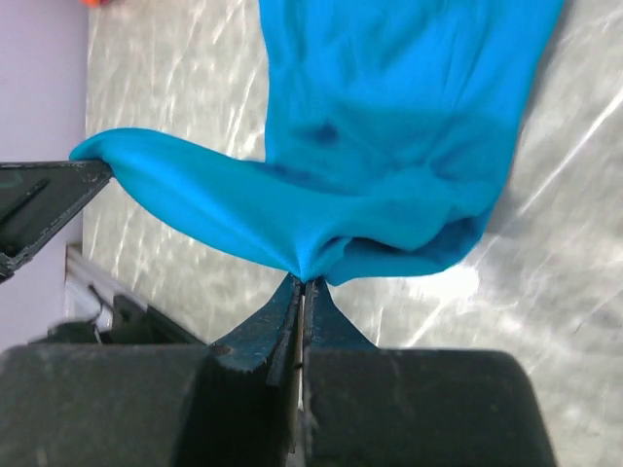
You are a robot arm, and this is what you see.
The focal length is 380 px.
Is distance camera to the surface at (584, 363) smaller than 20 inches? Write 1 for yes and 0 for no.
1
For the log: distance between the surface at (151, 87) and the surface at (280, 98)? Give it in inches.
9.6 inches.
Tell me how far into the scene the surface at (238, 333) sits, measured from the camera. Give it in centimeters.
8.5 centimeters.
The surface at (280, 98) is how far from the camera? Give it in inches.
14.5 inches.
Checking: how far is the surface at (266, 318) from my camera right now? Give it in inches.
3.7 inches.
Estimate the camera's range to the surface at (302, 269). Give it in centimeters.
13.4 centimeters.
